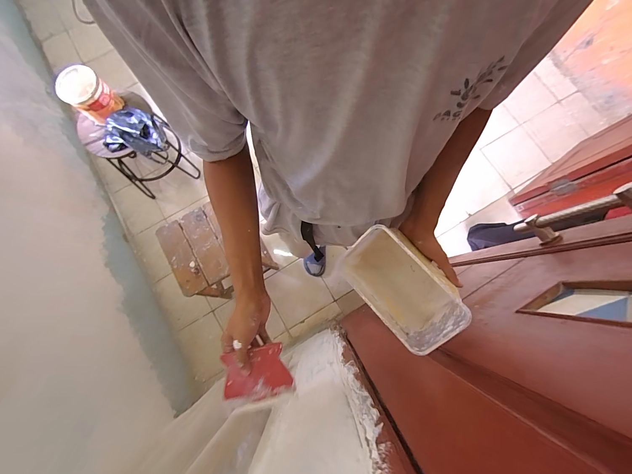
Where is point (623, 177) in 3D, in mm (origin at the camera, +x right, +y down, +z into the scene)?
(1140, -219, 1018)

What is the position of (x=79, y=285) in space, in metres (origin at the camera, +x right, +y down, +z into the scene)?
(-0.962, 0.196, 1.116)

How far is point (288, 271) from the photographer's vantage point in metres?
1.576

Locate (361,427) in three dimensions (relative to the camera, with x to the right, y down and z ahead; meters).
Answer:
(0.063, 0.267, 0.385)

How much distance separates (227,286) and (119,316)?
1.556 feet

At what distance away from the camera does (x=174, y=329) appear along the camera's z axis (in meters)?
1.438

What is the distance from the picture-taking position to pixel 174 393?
1248 millimetres

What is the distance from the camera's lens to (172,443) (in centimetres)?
48.0

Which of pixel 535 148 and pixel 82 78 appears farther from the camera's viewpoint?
pixel 535 148

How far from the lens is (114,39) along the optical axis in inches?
9.78

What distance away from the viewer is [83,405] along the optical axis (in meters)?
0.940

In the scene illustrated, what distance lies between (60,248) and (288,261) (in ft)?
3.270

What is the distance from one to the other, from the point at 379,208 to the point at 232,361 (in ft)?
1.170

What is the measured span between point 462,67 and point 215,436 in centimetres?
61.2

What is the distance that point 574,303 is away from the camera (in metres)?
0.399

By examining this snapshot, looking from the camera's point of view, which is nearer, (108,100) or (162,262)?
(108,100)

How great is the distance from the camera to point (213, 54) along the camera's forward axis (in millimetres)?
229

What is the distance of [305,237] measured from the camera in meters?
0.563

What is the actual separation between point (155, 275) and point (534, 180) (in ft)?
7.285

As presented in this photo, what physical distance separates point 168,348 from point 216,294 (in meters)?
0.369

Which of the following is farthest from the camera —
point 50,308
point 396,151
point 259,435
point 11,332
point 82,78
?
point 82,78

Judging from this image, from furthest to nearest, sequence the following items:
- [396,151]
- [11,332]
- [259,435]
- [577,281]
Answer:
[11,332]
[259,435]
[577,281]
[396,151]
